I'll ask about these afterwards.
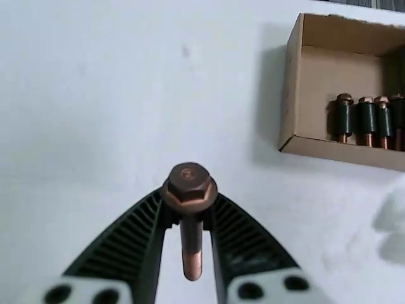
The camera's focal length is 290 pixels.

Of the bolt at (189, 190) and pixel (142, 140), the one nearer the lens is the bolt at (189, 190).
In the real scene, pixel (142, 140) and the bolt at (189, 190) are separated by 9.4 inches, point to point.
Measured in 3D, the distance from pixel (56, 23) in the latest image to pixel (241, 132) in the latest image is 11.5 inches.
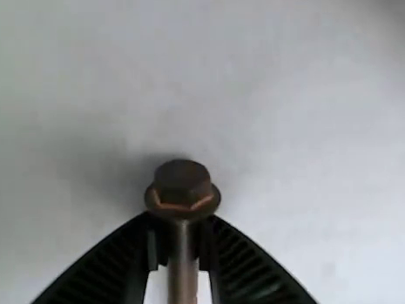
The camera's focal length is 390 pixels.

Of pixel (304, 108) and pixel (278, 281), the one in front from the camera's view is pixel (278, 281).
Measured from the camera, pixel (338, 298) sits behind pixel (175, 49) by 1.4 inches.
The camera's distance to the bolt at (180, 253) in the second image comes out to 4.9 inches.
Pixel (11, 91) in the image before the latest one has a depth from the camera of 14.1 inches.
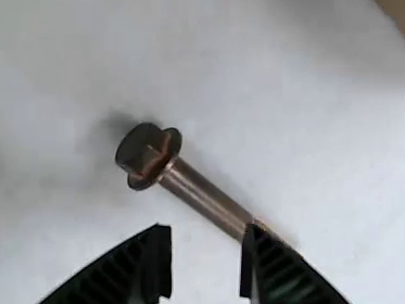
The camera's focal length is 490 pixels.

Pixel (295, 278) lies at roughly 4.2 inches from the camera.
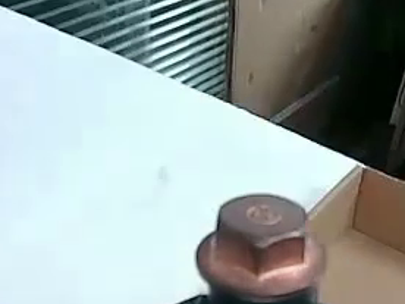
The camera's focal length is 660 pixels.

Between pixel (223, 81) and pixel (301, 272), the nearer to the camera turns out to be pixel (301, 272).
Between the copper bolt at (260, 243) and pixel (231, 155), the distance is 15.6 inches.
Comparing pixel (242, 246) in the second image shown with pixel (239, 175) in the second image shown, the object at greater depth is pixel (239, 175) in the second image shown.
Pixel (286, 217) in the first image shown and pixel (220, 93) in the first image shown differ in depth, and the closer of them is pixel (286, 217) in the first image shown.
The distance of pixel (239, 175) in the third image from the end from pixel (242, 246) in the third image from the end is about 1.1 inches.
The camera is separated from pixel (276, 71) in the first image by 14.4 inches.
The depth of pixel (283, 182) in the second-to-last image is 6.4 inches.
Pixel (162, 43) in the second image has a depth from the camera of 4.6 inches.
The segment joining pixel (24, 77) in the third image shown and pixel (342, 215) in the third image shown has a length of 4.4 inches.
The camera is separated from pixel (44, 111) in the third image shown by 5.6 inches.
